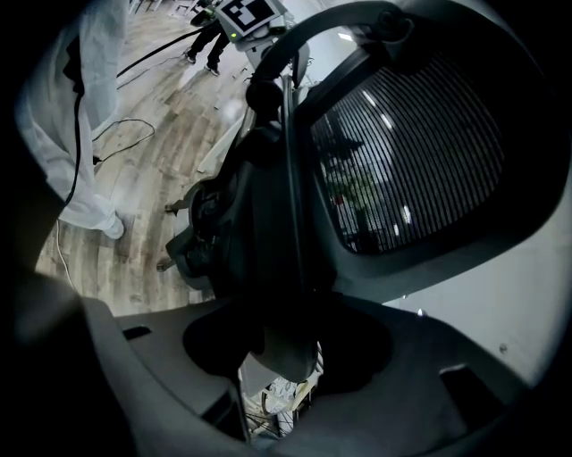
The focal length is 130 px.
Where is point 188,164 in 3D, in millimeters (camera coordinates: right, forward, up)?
(-800, 888, 500)

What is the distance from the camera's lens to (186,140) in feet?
2.86

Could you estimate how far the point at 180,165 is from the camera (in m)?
0.84

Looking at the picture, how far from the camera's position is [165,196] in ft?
2.42

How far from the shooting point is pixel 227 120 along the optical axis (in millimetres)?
1269

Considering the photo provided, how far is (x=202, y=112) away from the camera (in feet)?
3.29

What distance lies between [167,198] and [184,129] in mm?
665

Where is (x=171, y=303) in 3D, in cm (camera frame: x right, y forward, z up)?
(-75.2, 64.0, -49.8)

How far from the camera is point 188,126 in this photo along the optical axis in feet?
2.89

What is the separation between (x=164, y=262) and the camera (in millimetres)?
679

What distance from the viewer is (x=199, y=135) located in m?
0.98

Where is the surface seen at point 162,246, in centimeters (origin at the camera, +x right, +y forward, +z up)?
(-81.6, 68.8, -13.4)

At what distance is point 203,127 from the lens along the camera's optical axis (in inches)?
39.80
